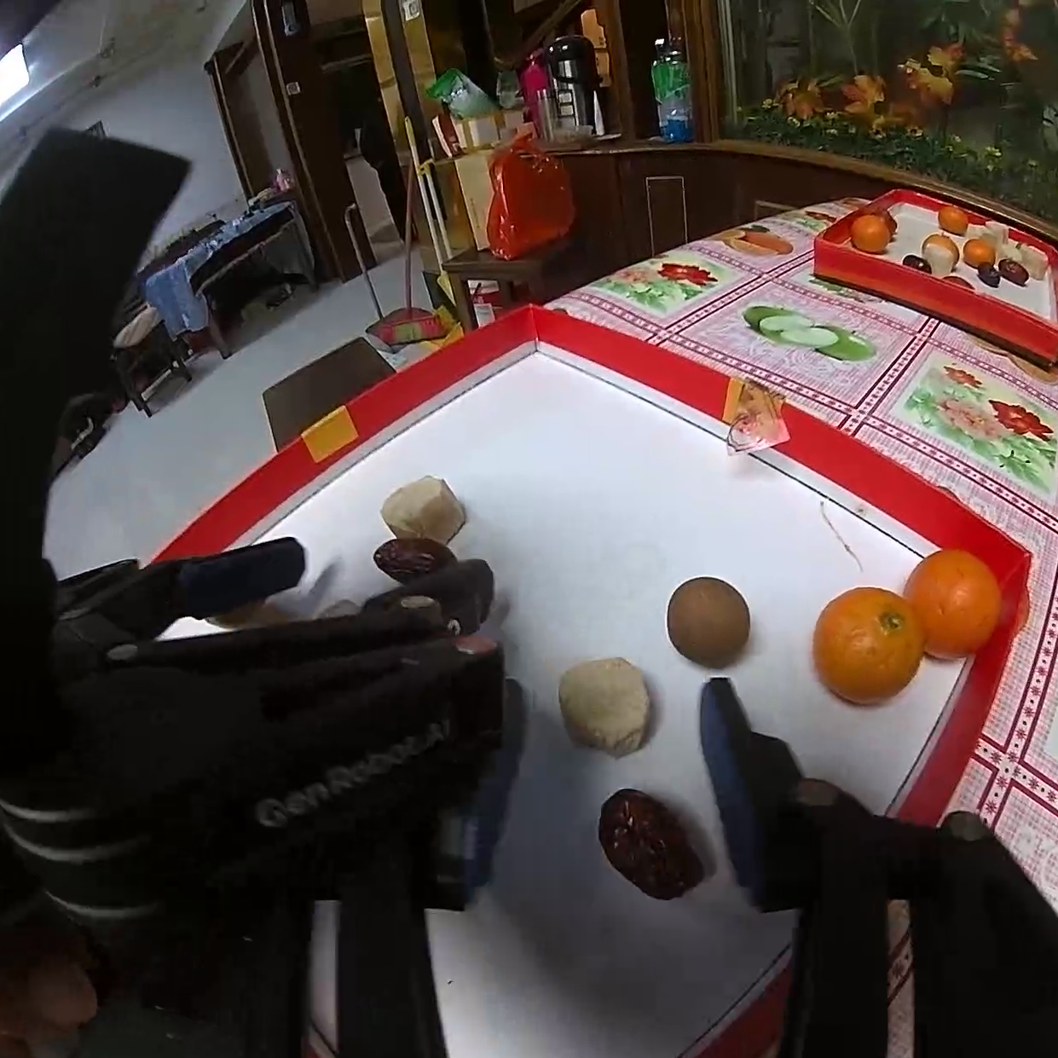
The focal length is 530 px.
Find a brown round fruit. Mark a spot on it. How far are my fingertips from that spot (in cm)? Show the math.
Where the fingertips would meet: at (612, 707), depth ~ 12.9 cm
Brown round fruit: at (707, 613), depth ~ 12.8 cm
Forward = object depth - fingertip depth = 12.8 - 12.9 = -0.1 cm
Right of the fingertips ~ 2.3 cm
Down from the fingertips ~ -2.4 cm
Total distance = sqrt(forward**2 + right**2 + down**2) = sqrt((-0.1)**2 + 2.3**2 + (-2.4)**2) = 3.3 cm
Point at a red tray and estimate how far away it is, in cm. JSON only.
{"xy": [1009, 317], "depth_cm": 22.9}
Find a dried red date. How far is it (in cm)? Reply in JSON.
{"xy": [645, 844], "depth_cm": 10.1}
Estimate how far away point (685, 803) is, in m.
0.12
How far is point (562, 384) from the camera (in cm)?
23.3
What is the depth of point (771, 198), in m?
0.97
